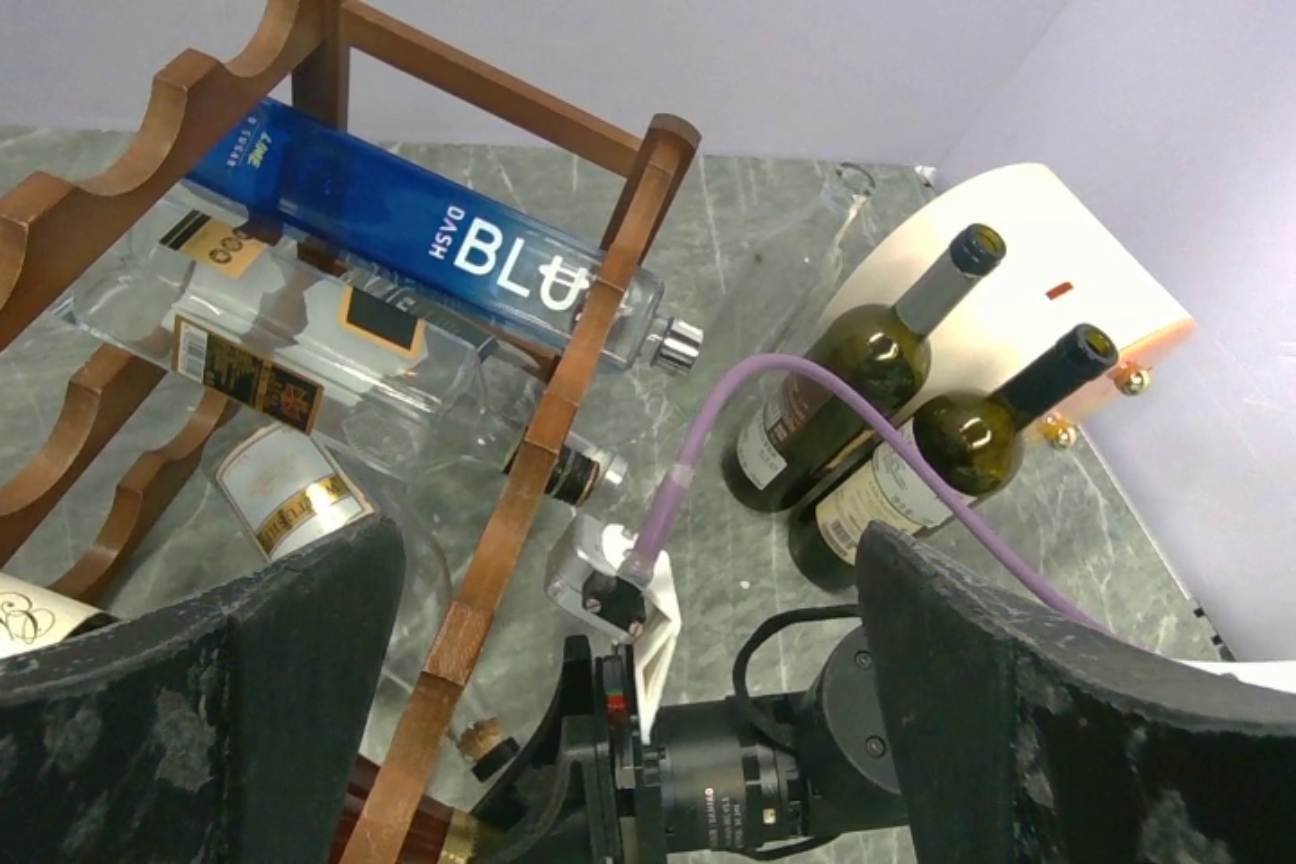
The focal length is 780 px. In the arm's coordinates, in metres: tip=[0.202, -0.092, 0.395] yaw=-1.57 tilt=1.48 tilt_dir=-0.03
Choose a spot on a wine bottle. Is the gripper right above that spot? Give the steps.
Wine bottle: at (870, 350)
Spot straight below the gripper: (417, 807)
Error right in the picture ≈ 0.214 m
Error up in the picture ≈ 0.252 m
Picture right, in the arm's axes = (cos(yaw), sin(yaw)) = (cos(-1.57), sin(-1.57)) = (0.001, -1.000)
Picture up, in the arm's axes = (-sin(yaw), cos(yaw)) = (1.000, 0.001)
Move = error right * picture right + error up * picture up = 0.214 * (0.001, -1.000) + 0.252 * (1.000, 0.001) = (0.252, -0.214) m
Goal = tip + move = (0.202, -0.092) + (0.252, -0.214) = (0.454, -0.306) m
Length of the move = sqrt(0.252^2 + (-0.214)^2) = 0.331 m
Lined up (within 0.02 m)? 0.331 >= 0.02, so no
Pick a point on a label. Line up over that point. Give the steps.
Label: at (213, 360)
Spot straight below the gripper: (417, 807)
Error right in the picture ≈ -0.143 m
Error up in the picture ≈ 0.164 m
Picture right, in the arm's axes = (cos(yaw), sin(yaw)) = (cos(-1.57), sin(-1.57)) = (0.001, -1.000)
Picture up, in the arm's axes = (-sin(yaw), cos(yaw)) = (1.000, 0.001)
Move = error right * picture right + error up * picture up = -0.143 * (0.001, -1.000) + 0.164 * (1.000, 0.001) = (0.164, 0.143) m
Goal = tip + move = (0.202, -0.092) + (0.164, 0.143) = (0.366, 0.051) m
Length of the move = sqrt(0.164^2 + 0.143^2) = 0.218 m
Already lined up (within 0.02 m)? 0.218 >= 0.02, so no
